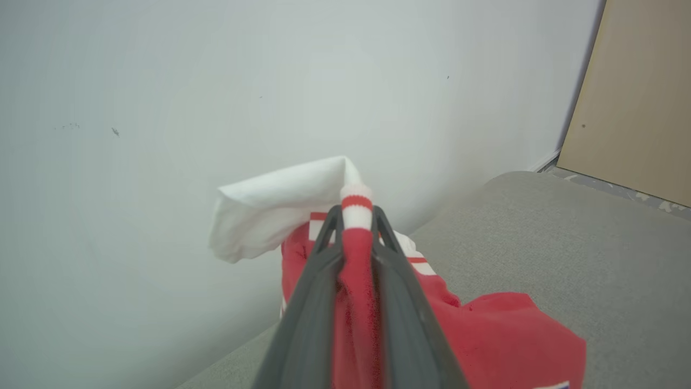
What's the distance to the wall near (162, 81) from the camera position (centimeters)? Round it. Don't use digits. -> twenty-nine centimetres
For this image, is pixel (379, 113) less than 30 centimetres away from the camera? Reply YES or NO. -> NO
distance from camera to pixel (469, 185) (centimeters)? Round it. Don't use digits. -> seventy-nine centimetres
